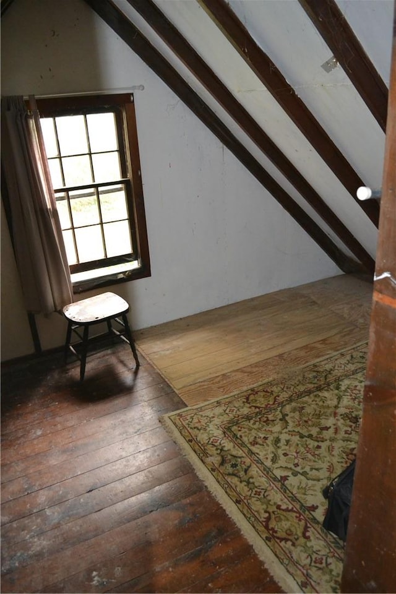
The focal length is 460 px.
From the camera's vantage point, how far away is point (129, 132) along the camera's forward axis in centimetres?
345

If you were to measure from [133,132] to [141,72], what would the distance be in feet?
1.40

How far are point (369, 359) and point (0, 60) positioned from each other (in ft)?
9.46

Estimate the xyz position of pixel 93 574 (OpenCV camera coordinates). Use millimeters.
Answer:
(-447, 1182, 1954)

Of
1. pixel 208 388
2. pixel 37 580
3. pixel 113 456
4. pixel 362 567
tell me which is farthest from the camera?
pixel 208 388

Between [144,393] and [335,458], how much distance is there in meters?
1.31

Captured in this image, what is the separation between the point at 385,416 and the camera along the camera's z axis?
1.40 metres

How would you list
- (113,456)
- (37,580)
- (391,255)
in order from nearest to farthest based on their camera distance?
1. (391,255)
2. (37,580)
3. (113,456)

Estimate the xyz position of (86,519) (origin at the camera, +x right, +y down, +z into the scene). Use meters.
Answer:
(-0.54, 1.07, 2.21)

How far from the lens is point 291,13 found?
2127 millimetres

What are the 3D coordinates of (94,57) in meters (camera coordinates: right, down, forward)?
(-0.72, -1.67, 3.21)

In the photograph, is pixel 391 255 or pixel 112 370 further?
pixel 112 370

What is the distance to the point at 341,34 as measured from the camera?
2014 millimetres

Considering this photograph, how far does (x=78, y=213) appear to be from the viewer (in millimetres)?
3512

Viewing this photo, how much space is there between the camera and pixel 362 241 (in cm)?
414

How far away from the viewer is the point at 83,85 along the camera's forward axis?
3.21m

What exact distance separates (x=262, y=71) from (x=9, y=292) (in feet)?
7.51

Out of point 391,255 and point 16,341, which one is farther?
point 16,341

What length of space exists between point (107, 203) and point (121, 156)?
1.23 ft

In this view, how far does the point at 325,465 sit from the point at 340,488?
44 centimetres

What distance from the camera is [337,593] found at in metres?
1.82

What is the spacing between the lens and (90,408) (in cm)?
301

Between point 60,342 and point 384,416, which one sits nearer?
point 384,416
